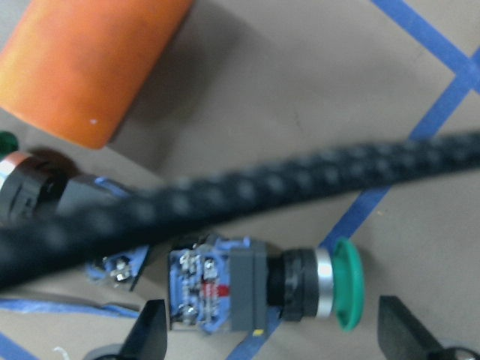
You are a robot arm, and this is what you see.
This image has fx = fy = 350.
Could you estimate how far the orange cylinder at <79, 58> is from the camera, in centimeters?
12.4 cm.
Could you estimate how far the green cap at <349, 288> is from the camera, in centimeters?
14.8 cm.
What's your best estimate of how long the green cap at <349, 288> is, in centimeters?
3.9 cm.
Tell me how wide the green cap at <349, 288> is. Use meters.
0.012 m.
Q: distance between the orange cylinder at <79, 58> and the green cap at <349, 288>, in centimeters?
14.0 cm.
